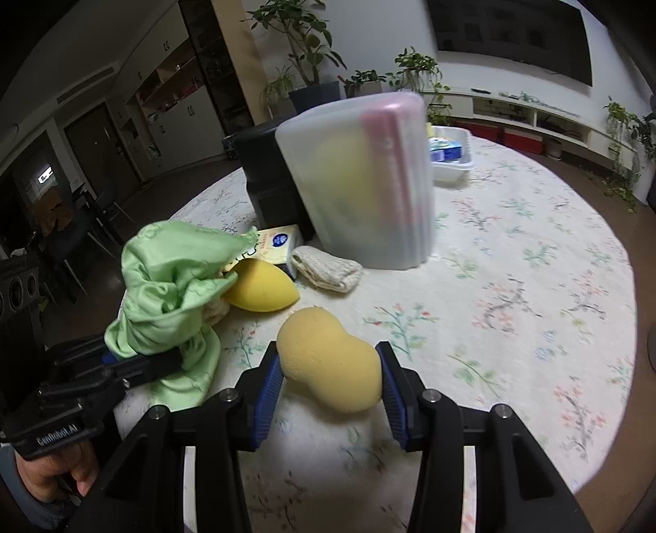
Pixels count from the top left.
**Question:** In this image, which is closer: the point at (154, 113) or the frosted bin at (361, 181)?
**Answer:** the frosted bin at (361, 181)

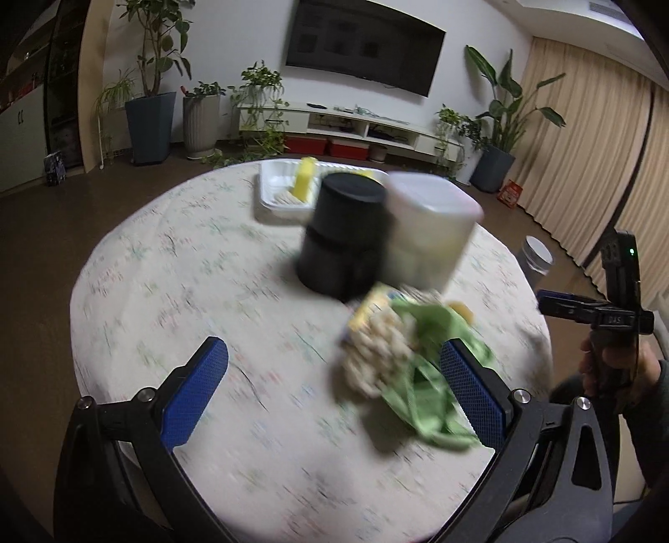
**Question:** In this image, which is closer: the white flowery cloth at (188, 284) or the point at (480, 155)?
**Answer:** the white flowery cloth at (188, 284)

